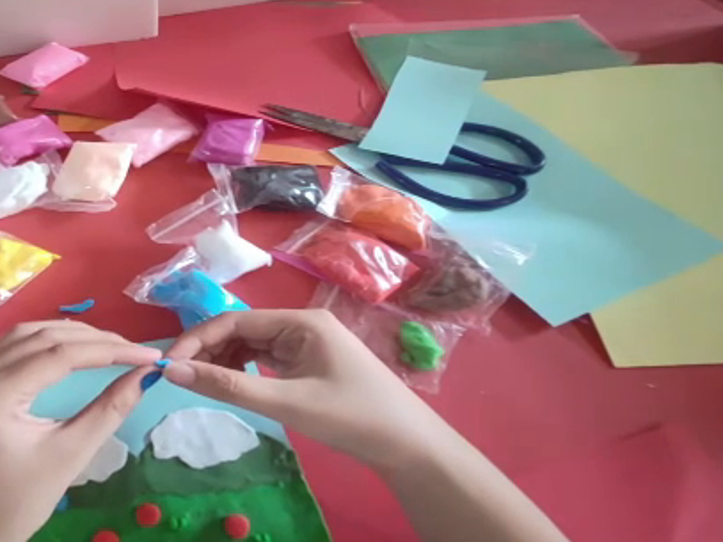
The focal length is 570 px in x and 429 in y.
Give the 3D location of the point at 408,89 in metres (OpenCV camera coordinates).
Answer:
(0.041, -0.193, 0.497)

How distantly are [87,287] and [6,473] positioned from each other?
17.0 cm

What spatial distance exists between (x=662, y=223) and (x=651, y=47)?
24.8 cm

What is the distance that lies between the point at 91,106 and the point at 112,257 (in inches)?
7.53

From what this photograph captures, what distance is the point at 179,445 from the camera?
1.079 ft

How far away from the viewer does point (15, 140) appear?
1.204 ft

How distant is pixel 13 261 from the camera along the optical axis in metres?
0.332

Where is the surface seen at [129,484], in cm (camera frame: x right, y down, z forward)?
(-11.8, 15.3, 31.2)

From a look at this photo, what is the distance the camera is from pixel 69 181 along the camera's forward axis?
374 millimetres

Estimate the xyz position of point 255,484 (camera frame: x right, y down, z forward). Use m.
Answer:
(-0.056, 0.148, 0.332)

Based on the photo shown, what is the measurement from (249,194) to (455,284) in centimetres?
14.3

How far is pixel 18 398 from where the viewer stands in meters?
0.209

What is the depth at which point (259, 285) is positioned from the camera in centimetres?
39.1

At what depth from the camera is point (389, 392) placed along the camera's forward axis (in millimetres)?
277

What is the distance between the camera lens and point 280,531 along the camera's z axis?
0.326m

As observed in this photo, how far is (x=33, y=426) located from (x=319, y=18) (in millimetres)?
523

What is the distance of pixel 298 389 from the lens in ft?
0.852
